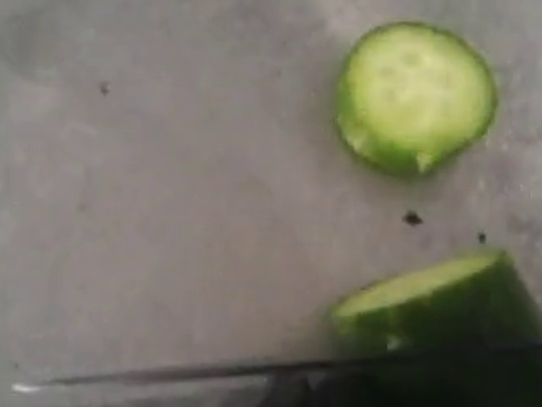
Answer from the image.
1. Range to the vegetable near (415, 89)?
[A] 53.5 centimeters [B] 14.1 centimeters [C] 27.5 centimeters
B
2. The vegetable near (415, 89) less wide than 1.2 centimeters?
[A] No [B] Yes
A
